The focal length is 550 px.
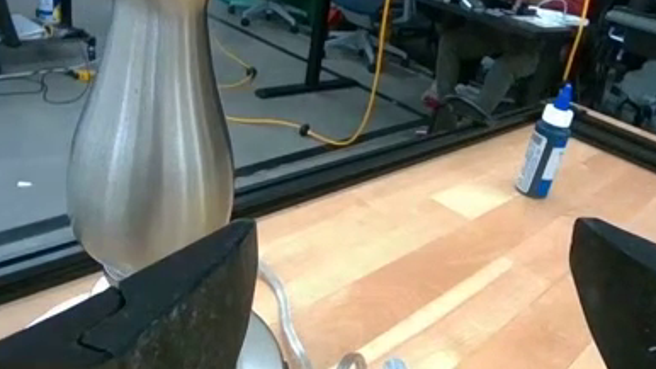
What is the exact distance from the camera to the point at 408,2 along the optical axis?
2332 millimetres

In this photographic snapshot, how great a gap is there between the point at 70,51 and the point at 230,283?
10.573 ft

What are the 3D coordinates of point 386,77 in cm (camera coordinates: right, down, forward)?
(36.6, -66.3, 335.9)

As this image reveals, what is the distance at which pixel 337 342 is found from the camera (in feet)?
1.108

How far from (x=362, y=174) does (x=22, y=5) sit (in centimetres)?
331.7

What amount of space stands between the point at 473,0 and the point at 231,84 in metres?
1.385

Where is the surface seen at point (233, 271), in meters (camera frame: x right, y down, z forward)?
(-0.015, 0.014, 0.094)

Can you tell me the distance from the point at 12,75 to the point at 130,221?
2.941 m

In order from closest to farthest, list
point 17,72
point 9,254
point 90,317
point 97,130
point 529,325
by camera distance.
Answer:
1. point 90,317
2. point 97,130
3. point 9,254
4. point 529,325
5. point 17,72

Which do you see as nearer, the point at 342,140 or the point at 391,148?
the point at 391,148

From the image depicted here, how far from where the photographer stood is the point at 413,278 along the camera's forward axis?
0.406 metres

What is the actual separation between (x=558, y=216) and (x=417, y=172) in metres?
0.145

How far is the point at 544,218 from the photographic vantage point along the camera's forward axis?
20.61 inches

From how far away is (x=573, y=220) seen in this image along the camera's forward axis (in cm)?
53.0

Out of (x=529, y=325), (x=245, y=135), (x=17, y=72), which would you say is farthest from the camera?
(x=17, y=72)

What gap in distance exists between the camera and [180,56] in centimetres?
16.6

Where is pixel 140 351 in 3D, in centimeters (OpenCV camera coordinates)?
(-2.2, 1.9, 6.7)

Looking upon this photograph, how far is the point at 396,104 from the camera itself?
300.7 centimetres

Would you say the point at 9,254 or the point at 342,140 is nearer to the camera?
the point at 9,254

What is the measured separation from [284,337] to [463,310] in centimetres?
12.8

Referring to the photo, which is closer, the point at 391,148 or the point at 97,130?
the point at 97,130

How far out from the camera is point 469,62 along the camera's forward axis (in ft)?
7.682

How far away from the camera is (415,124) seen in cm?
279.7
